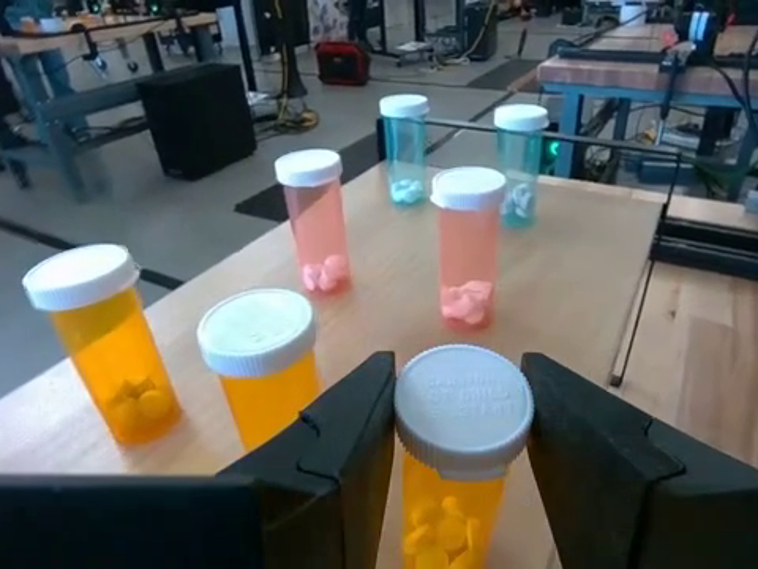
the pink bottle located at (310, 168) width, estimated: 2.3 centimeters.
the pink bottle located at (310, 168) overall length: 6.4 centimeters.
the pink bottle located at (310, 168) depth estimate: 20.8 centimeters.
